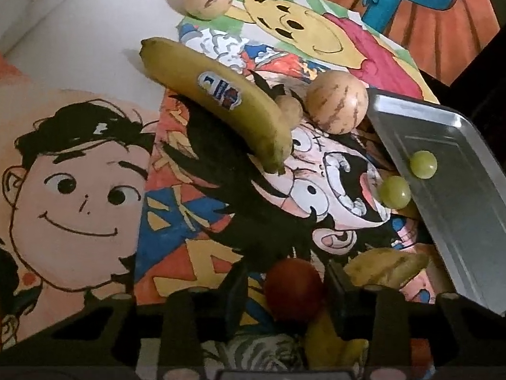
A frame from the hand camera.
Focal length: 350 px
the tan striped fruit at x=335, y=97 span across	51 millimeters
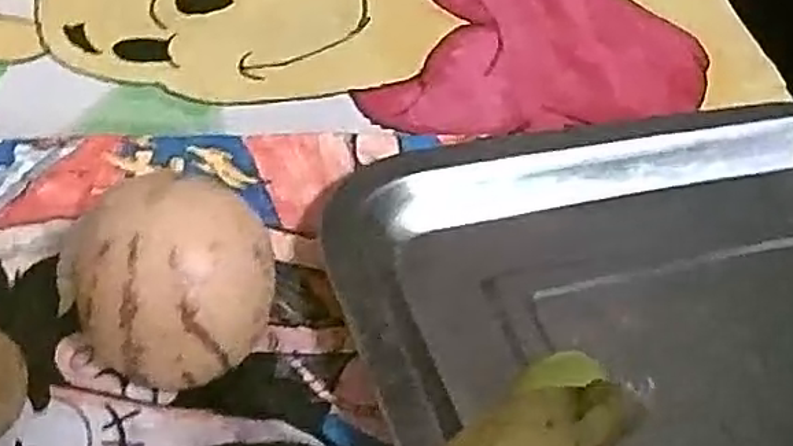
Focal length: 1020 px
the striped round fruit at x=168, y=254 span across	48 millimeters
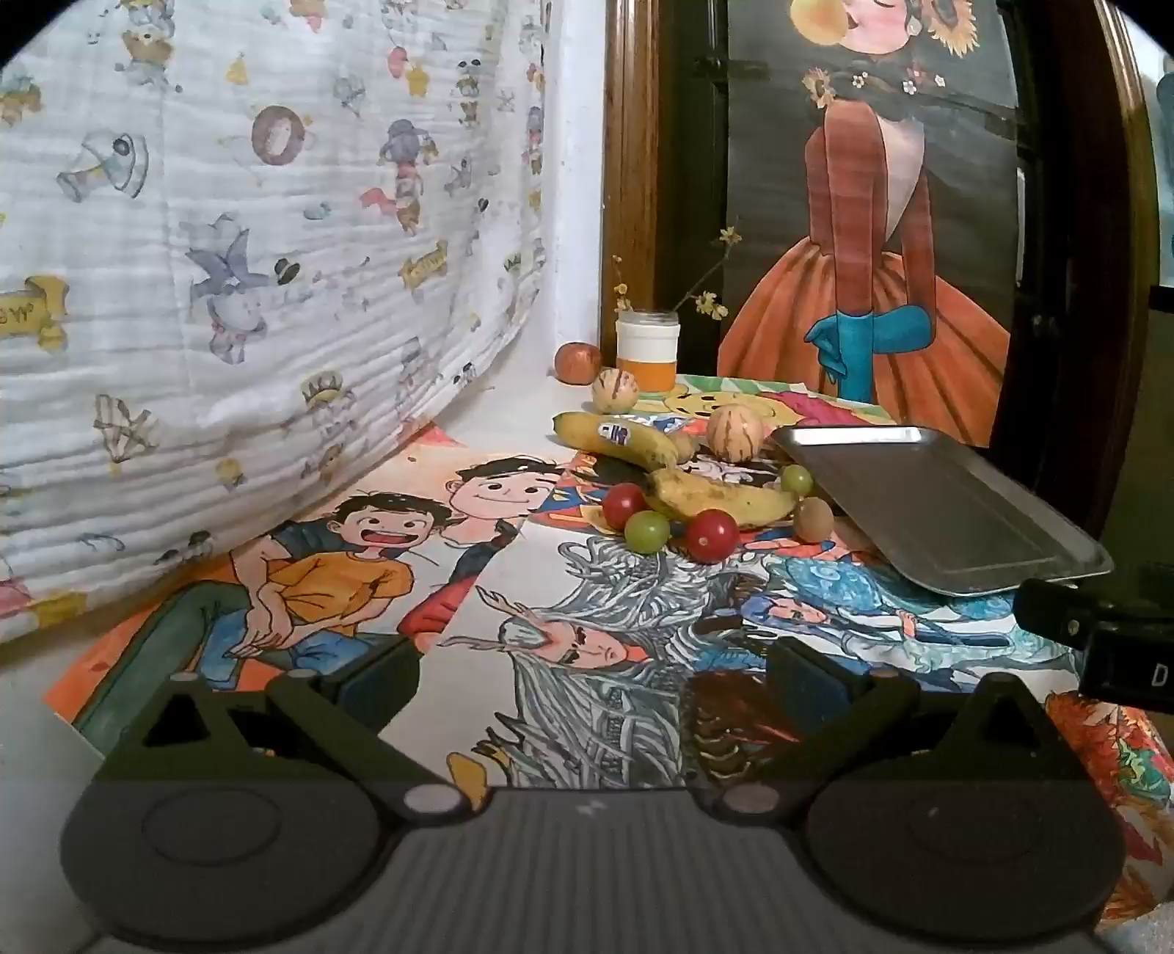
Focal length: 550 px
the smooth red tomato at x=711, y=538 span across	30 millimeters
